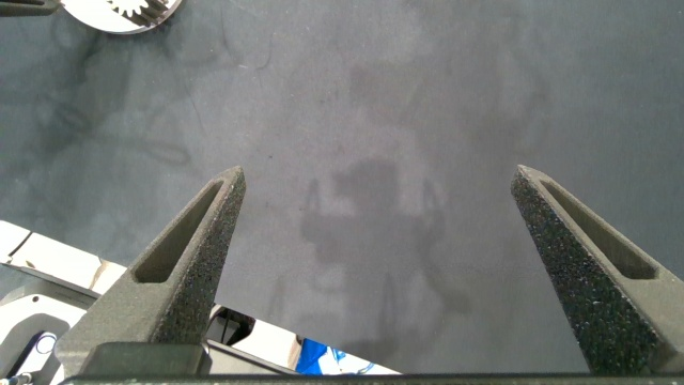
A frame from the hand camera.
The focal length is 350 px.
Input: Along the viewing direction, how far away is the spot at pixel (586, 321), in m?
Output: 0.085
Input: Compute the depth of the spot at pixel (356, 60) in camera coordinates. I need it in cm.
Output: 31.6
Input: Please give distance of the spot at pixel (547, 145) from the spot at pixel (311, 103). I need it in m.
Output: 0.220
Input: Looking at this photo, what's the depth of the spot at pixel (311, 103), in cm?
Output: 32.2
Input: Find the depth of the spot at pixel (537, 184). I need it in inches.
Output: 4.2
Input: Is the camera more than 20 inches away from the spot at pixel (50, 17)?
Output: no
